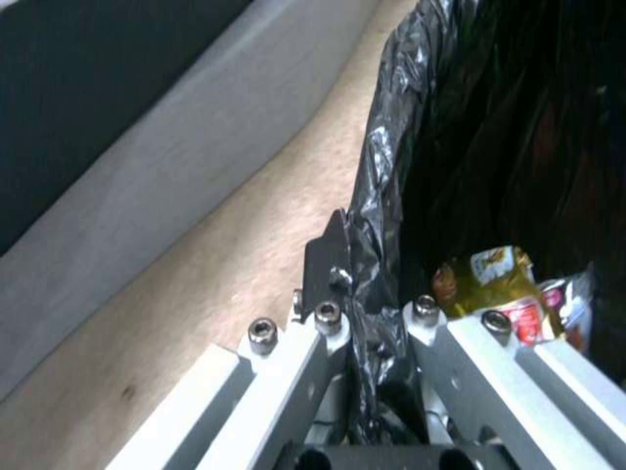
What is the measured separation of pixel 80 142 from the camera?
346 millimetres

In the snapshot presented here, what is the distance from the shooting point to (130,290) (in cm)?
53.2

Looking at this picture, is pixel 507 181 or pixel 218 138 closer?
pixel 507 181

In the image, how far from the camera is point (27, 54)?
0.277 metres

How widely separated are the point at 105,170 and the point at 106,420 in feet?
0.858

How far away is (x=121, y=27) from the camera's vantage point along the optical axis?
32.7 cm

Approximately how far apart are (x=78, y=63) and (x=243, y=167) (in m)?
0.269

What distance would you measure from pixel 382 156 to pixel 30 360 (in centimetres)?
61.8

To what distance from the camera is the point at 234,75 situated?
1.483 ft

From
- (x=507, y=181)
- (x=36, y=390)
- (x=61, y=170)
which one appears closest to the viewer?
(x=507, y=181)

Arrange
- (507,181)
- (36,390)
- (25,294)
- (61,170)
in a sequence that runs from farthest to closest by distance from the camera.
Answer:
(36,390) → (25,294) → (61,170) → (507,181)

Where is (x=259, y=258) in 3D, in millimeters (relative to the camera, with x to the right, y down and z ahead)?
(-81, 19, 496)

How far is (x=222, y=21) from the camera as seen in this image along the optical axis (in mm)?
417

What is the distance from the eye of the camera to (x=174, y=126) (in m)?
0.431

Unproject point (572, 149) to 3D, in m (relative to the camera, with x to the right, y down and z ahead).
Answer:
(0.159, -0.042, 0.192)

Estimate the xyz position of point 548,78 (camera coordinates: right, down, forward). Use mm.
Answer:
(134, -69, 178)

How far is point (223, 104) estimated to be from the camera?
0.463 m

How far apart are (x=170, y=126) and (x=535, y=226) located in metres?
0.415

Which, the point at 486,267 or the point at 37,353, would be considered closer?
the point at 486,267

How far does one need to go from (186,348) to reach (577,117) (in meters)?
0.464

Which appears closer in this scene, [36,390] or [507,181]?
[507,181]

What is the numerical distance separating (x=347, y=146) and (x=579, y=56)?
1.315 feet

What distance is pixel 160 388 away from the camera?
445mm
